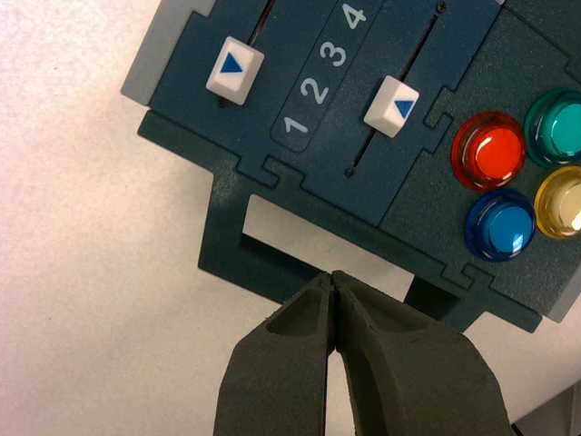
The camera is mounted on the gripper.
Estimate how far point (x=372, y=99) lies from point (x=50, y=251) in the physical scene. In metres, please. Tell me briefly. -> The direct distance between point (x=50, y=251) and point (x=372, y=99) works out to 0.200 metres.
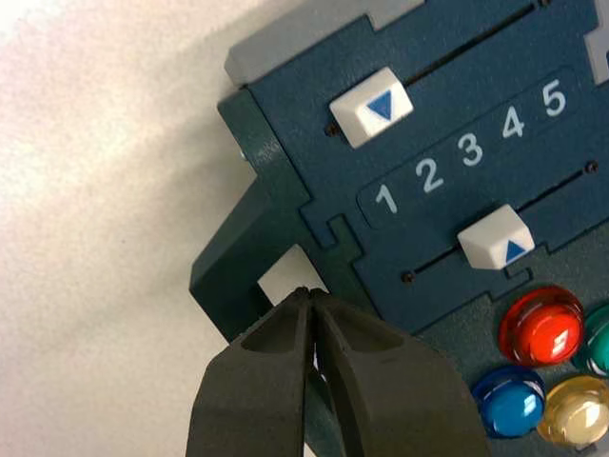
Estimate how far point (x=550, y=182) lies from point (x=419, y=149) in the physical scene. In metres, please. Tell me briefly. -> The direct distance between point (x=419, y=149) and point (x=550, y=182) works out to 0.044 metres.
